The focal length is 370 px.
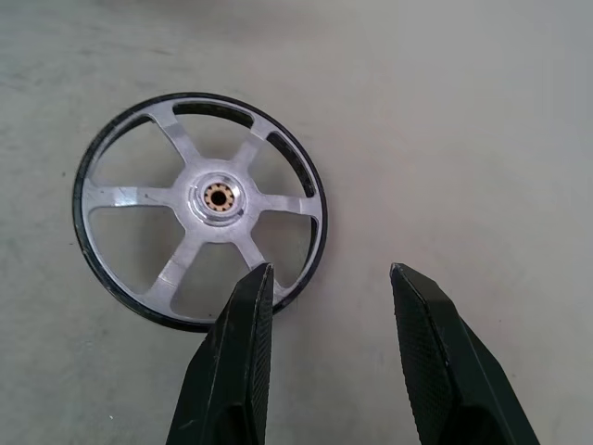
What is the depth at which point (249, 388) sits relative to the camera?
63 millimetres

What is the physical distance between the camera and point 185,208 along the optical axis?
11.3 cm

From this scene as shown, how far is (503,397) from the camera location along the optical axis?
6.1 centimetres

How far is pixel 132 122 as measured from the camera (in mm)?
116

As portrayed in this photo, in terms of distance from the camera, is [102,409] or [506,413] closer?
[506,413]

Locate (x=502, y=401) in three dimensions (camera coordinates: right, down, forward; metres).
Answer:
(0.035, 0.031, 0.061)

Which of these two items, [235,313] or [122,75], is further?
[122,75]

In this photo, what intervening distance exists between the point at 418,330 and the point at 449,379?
0.66 inches

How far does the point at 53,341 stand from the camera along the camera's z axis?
115 millimetres

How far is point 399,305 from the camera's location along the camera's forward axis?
0.315 ft

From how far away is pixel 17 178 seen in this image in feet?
0.424

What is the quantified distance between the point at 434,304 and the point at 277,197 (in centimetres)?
6.4

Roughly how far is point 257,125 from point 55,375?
10.4 centimetres

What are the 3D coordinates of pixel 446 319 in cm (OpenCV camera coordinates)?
(3.2, 2.0, 7.4)

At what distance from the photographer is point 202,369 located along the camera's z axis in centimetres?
6.6

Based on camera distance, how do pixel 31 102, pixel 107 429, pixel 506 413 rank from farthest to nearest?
1. pixel 31 102
2. pixel 107 429
3. pixel 506 413

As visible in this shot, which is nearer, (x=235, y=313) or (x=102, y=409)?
(x=235, y=313)

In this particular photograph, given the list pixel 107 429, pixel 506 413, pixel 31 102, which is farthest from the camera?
pixel 31 102

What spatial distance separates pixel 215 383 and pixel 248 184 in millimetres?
70

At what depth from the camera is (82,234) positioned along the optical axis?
10.5 centimetres

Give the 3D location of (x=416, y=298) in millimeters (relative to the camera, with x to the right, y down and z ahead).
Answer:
(28, 18, 83)
